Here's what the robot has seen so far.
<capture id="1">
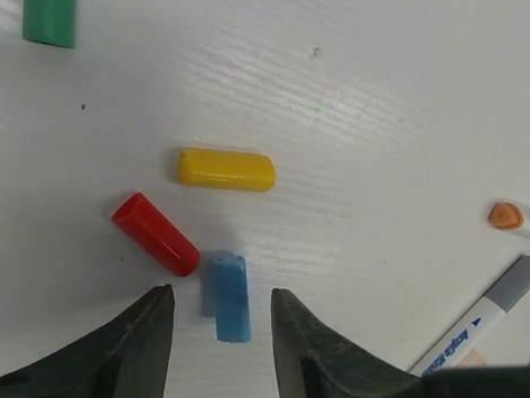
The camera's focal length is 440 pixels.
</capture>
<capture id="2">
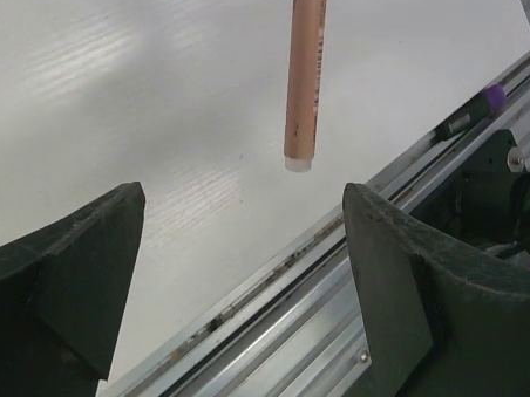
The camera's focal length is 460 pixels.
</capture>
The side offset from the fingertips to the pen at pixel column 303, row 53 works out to 20mm right.
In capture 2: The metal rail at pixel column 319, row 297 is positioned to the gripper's right.
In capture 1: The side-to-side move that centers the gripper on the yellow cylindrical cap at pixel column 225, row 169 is 2mm right.
